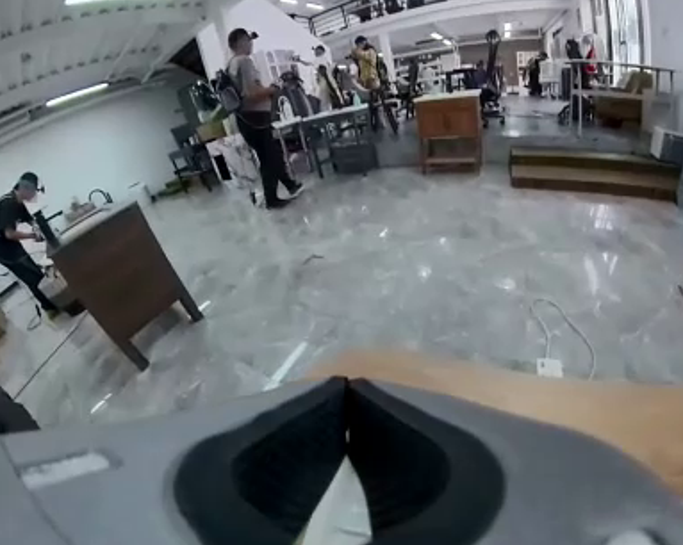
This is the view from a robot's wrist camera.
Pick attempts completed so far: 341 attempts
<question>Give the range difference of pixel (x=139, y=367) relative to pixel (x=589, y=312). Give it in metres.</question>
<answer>0.31</answer>
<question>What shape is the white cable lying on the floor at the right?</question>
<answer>It bends into a curved loop, like an arch.</answer>
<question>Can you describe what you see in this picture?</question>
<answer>I see a large, bright workshop-like room with a shiny grey floor, several people standing around, wooden desks and tables, and my dark gripper in the foreground.</answer>
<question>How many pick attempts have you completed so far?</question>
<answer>341 attempts</answer>
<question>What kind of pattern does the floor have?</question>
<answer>The floor has a glossy, marble-like pattern in grey and white.</answer>
